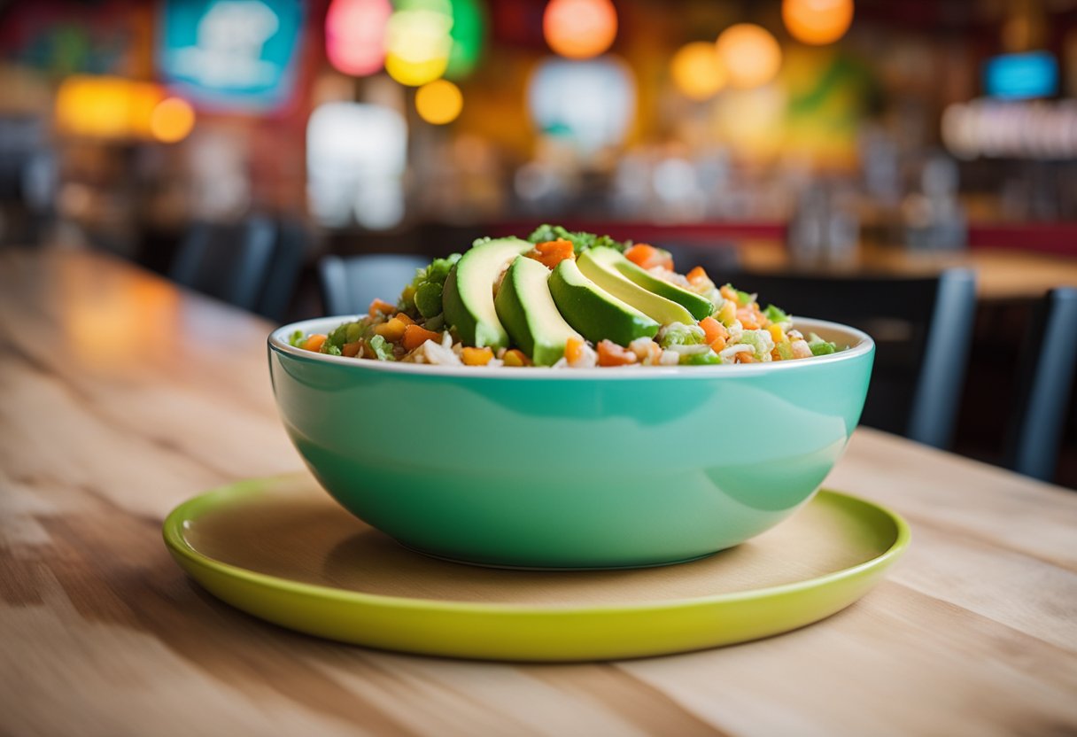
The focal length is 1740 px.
Query: 22 centimeters — is the bowl rim located at (564, 375) closer than that to the camera? Return a boolean.
Result: False
Query: 30 centimeters — is the green ceramic bowl located at (571, 452) closer than that to the camera? Return a boolean.
Result: False
Query: 80 centimeters — is the food in bowl located at (569, 312) closer than that to the camera? Return a boolean.
Result: True
Query: 100 centimeters — is the avocado slice located at (654, 283) closer than that to the camera? Return a boolean.
Result: True
Query: 30 centimeters — is the spot at pixel (767, 474) closer than that to the camera? Return a boolean.
Result: False
